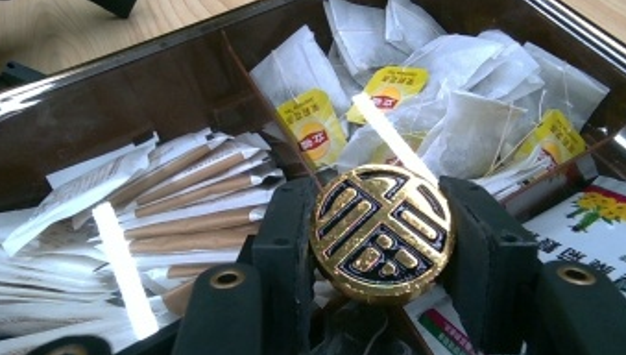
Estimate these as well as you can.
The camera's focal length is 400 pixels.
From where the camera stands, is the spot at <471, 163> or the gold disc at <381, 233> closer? the gold disc at <381, 233>
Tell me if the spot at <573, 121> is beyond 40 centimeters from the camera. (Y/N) N
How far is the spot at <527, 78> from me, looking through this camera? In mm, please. The camera is 154 millimeters from the spot at <527, 78>.
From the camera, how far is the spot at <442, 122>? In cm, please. It's roughly 14.4 centimeters from the lens.
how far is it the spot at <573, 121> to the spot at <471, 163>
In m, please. Estimated: 0.056 meters.
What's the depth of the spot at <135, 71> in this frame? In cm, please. That's 16.9 centimeters.
